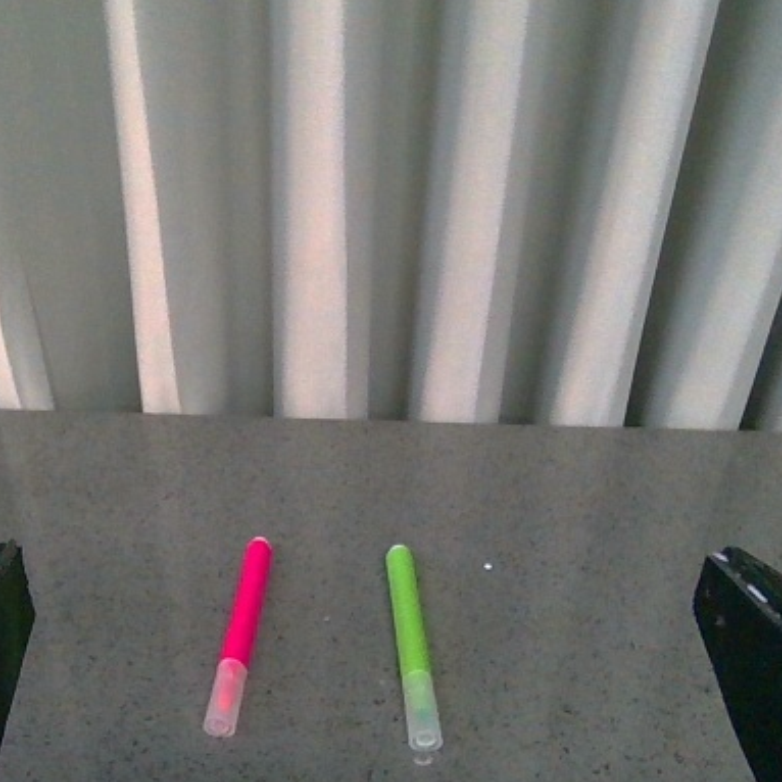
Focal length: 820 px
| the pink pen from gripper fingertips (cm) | 35 |
